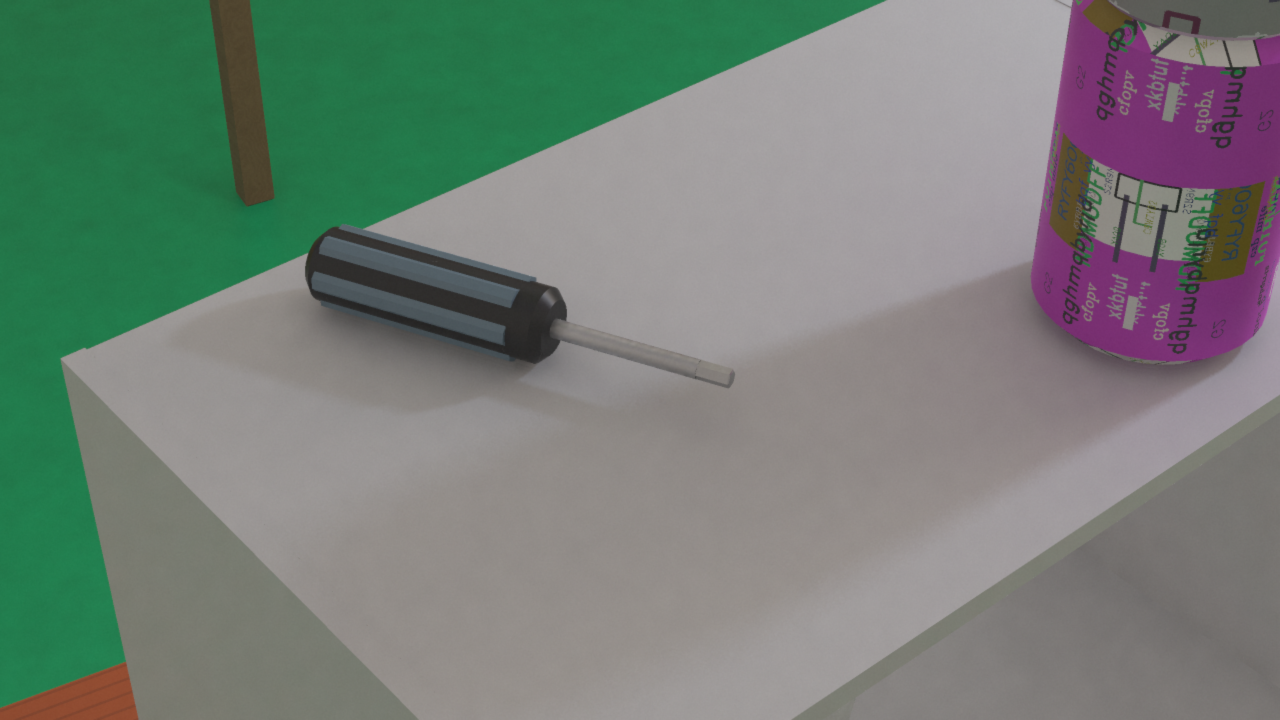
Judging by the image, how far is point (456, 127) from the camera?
10.641 ft

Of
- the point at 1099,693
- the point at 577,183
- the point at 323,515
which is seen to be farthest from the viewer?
the point at 1099,693

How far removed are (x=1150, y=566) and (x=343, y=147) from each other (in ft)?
8.098

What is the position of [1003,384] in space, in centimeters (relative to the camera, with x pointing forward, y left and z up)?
(59.2, -10.5, -0.7)

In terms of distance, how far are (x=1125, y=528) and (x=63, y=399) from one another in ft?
6.842

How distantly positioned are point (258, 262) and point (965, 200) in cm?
238.2

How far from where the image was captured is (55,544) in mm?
2494

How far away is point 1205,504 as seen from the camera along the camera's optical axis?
0.818m

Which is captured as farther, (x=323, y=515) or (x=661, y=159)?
(x=661, y=159)

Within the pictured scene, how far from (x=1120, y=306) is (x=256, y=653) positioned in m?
0.261

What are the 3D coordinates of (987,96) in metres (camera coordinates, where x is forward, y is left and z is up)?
(0.717, -0.121, 0.092)

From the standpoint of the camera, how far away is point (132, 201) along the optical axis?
3076 mm

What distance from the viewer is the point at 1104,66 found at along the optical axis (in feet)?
1.801

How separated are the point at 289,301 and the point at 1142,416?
25.4cm

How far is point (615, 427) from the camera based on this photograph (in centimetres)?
57.6

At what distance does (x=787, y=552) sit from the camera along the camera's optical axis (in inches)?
21.14

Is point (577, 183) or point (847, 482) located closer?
point (847, 482)

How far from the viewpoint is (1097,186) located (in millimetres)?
568

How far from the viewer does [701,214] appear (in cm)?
65.9

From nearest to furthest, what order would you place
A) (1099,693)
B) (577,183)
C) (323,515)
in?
(323,515), (577,183), (1099,693)

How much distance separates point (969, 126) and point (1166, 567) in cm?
24.7

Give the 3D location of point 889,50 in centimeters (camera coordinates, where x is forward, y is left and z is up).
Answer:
(74.2, -9.0, 11.2)

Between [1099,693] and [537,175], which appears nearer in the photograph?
[537,175]
